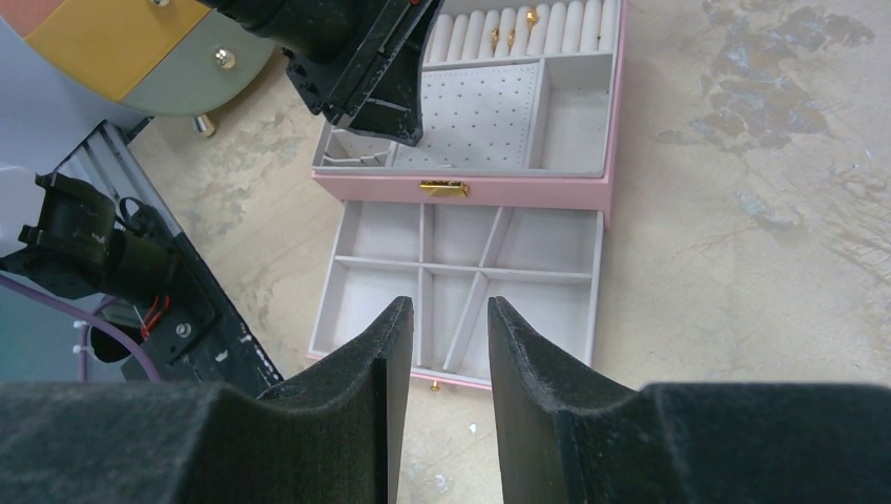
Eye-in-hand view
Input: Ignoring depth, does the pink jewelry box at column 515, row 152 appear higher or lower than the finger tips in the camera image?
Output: higher
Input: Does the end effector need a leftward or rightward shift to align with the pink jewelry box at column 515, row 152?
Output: right
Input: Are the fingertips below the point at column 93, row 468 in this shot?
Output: no
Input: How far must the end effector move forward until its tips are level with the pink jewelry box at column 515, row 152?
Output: 17.4 centimetres
